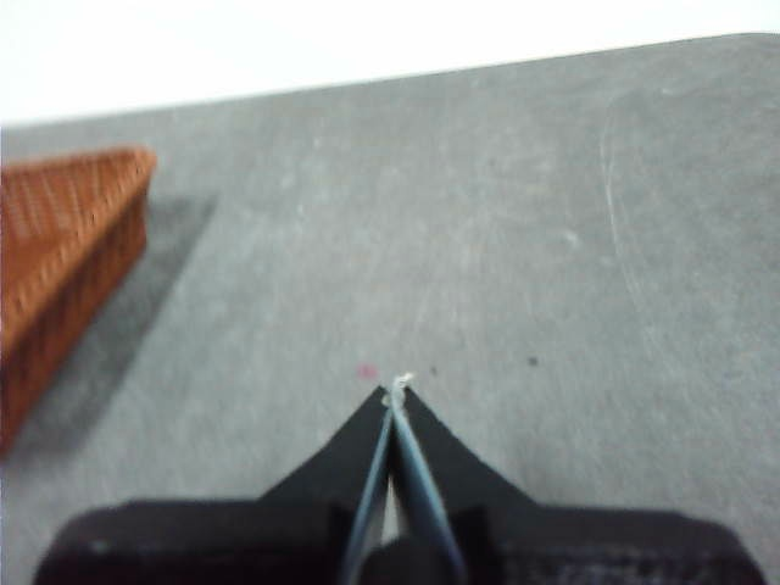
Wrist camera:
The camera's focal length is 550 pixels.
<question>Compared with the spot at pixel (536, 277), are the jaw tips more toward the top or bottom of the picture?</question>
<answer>Bottom.</answer>
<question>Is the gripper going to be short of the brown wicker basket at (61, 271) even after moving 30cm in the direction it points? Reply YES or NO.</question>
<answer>NO.</answer>
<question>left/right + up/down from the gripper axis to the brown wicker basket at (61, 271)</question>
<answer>18.2cm to the left, 2.5cm down.</answer>
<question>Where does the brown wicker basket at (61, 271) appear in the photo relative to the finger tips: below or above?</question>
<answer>Above.</answer>
